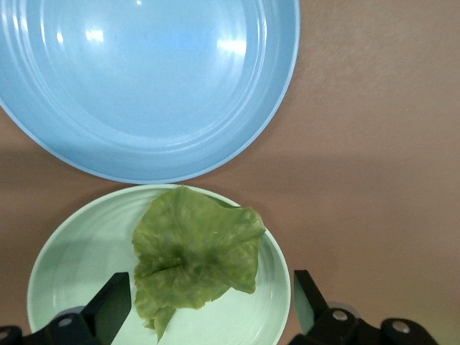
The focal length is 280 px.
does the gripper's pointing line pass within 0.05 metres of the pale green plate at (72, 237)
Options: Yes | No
No
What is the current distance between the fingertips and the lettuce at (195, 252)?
0.021 metres
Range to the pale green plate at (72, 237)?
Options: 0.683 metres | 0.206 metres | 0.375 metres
0.206 metres
